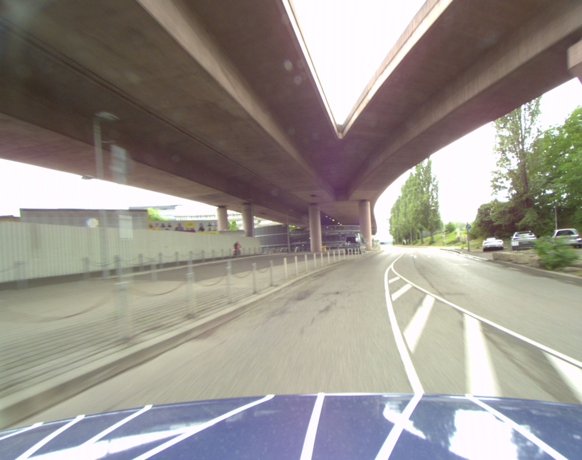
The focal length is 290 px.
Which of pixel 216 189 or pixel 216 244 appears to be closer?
pixel 216 244

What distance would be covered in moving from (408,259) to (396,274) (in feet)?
34.3

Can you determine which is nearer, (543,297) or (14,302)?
(543,297)

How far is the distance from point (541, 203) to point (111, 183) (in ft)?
139

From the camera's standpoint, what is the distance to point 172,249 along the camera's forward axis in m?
23.7

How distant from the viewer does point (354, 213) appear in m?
74.8

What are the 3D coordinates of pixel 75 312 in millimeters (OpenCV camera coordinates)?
(-5034, 1973, 7330)

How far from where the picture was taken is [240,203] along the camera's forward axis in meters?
50.8

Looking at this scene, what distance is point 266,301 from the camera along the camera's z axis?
8.20 metres

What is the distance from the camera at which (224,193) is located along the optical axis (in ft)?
141

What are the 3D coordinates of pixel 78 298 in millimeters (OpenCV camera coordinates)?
(-6205, 2056, 9162)

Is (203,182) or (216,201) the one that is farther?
(216,201)

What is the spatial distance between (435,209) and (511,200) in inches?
1577

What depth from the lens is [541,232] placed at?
30498 millimetres

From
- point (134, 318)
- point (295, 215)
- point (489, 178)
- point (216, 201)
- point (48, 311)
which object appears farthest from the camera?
point (295, 215)

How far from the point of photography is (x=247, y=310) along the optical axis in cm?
710

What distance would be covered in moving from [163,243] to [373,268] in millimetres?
15639

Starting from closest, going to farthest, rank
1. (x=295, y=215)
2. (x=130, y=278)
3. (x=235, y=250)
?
1. (x=130, y=278)
2. (x=235, y=250)
3. (x=295, y=215)

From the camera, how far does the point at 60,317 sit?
6870mm

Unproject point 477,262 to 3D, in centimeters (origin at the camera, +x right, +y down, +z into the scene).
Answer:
(1181, 203, 1683)

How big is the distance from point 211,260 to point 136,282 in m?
13.2

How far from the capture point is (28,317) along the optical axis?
6969mm

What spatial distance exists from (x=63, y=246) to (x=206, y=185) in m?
23.4
